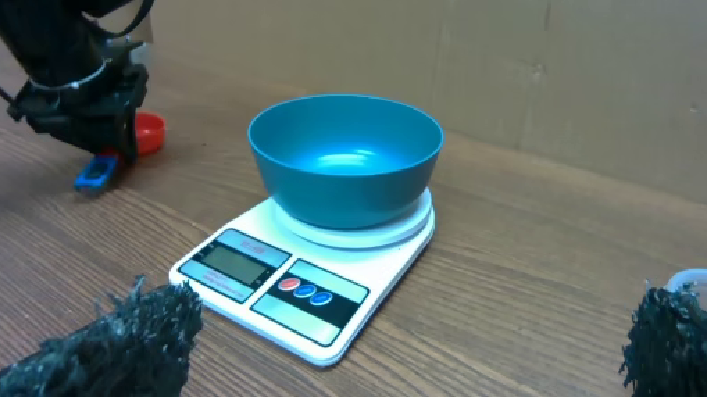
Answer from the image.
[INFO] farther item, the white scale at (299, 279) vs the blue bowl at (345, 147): The blue bowl
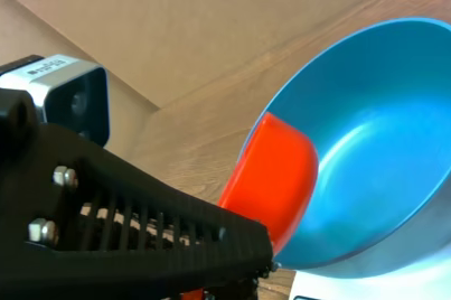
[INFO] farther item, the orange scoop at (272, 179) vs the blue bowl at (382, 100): The blue bowl
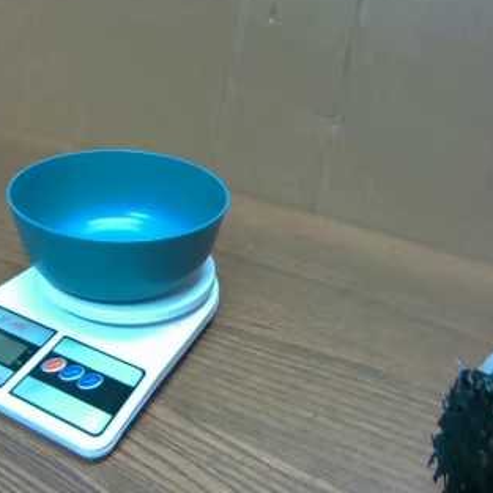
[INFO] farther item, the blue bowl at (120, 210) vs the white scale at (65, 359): The blue bowl
